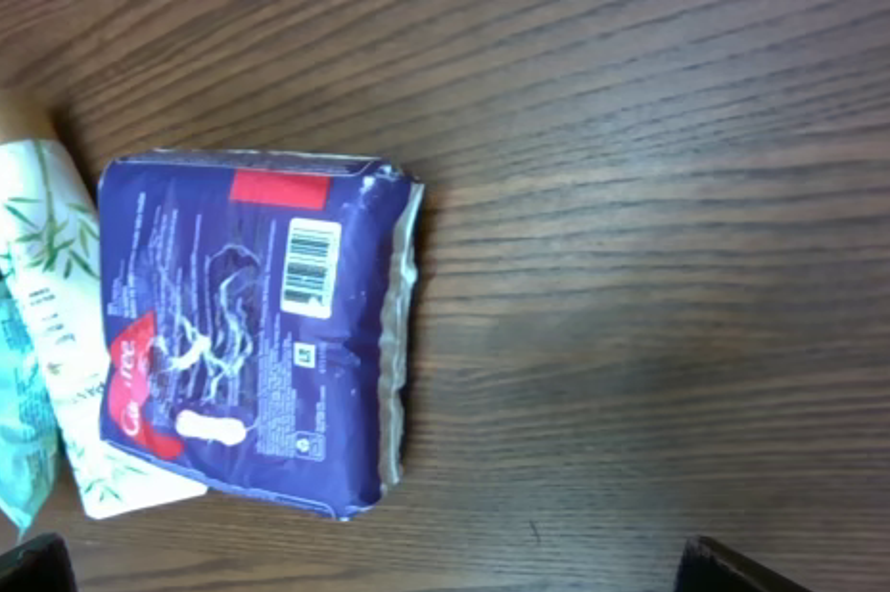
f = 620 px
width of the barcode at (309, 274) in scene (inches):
0.7
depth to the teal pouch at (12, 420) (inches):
11.9
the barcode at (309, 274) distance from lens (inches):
8.5
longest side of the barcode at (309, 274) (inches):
1.3
